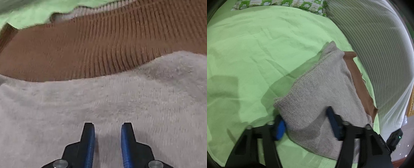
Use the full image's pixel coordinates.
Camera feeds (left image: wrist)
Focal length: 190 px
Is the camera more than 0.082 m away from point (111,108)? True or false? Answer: True.
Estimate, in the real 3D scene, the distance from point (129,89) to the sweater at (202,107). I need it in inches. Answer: The sweater at (202,107) lies at a distance from point (129,89) of about 2.4 in.
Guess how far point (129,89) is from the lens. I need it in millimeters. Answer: The camera is separated from point (129,89) by 157 mm.
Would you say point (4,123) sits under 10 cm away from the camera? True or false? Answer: False.
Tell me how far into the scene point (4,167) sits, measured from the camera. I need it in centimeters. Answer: Seen from the camera, point (4,167) lies at a depth of 15.9 cm.
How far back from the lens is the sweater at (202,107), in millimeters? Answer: Relative to the camera, the sweater at (202,107) sits at a depth of 127 mm.
